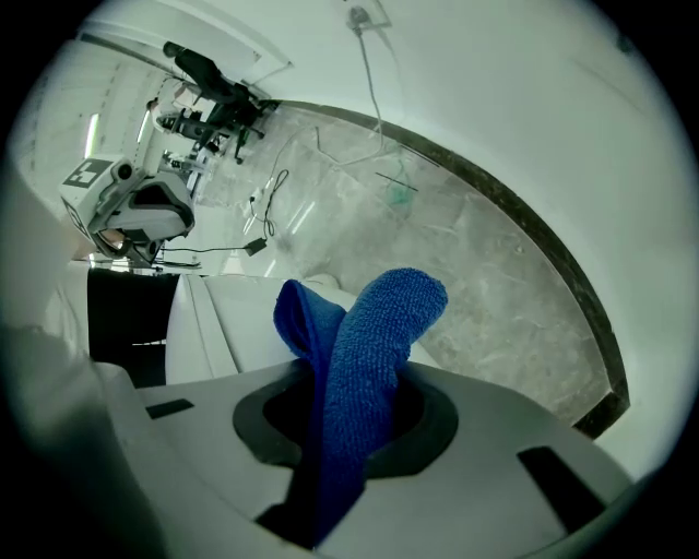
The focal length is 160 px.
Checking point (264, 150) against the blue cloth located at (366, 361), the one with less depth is the blue cloth located at (366, 361).
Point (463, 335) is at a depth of 36 cm.
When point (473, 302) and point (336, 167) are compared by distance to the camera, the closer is point (473, 302).
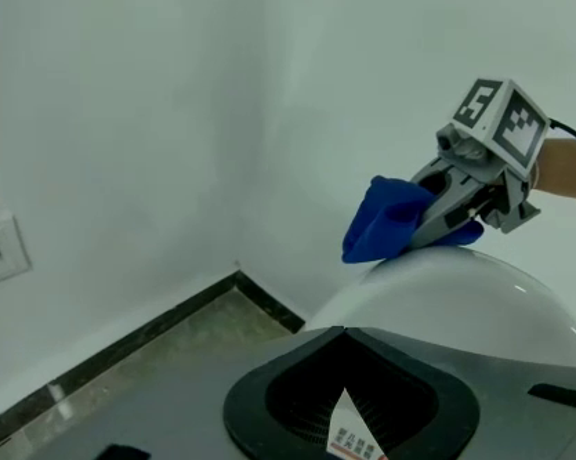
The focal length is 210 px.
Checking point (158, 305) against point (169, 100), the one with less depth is point (169, 100).
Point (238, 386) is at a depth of 6 cm.
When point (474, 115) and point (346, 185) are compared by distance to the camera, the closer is point (474, 115).
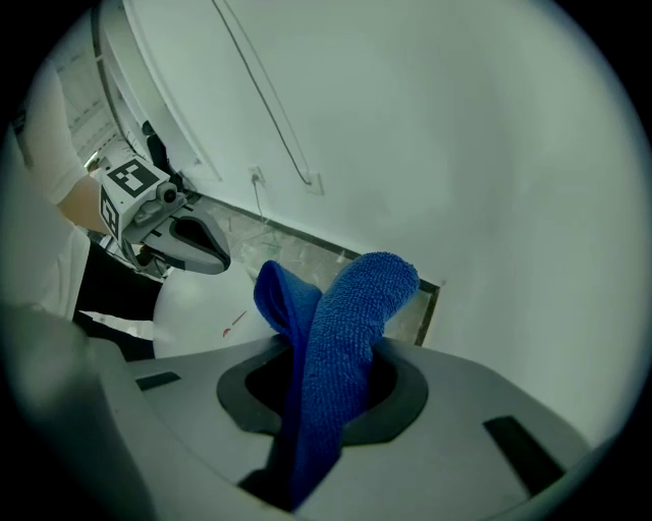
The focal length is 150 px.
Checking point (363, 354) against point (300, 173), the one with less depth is point (363, 354).
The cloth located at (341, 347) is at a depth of 6 cm.
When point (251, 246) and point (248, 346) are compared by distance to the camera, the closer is point (248, 346).
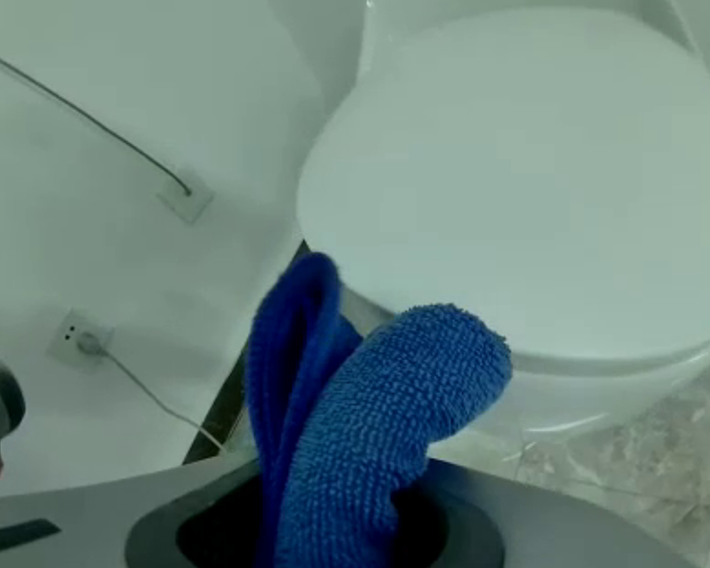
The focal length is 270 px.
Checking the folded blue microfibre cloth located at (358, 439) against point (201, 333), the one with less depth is the folded blue microfibre cloth located at (358, 439).
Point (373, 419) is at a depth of 6 cm.
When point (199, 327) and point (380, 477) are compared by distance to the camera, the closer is point (380, 477).
